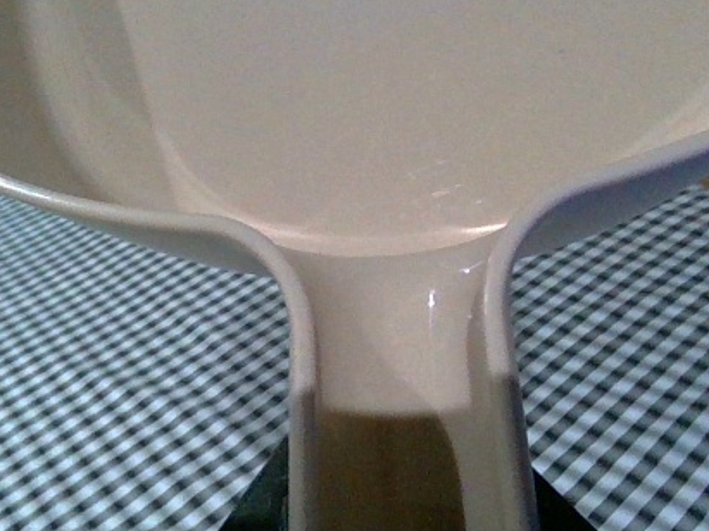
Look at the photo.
Query: I'd like to know the distance between pixel (18, 442) and the cream dustpan at (352, 66).
Result: 494 mm
Query: Are the camera and the cream dustpan at (352, 66) less than 300 mm apart?
Result: yes
Query: What's the camera's distance to pixel (311, 343)?
Result: 84 mm
Query: Estimate the distance between the camera and pixel (145, 149).
Result: 180 mm
Query: Camera distance of pixel (247, 211)?
Result: 168 mm
Query: What depth does the camera see pixel (466, 190) at?
Result: 160 mm
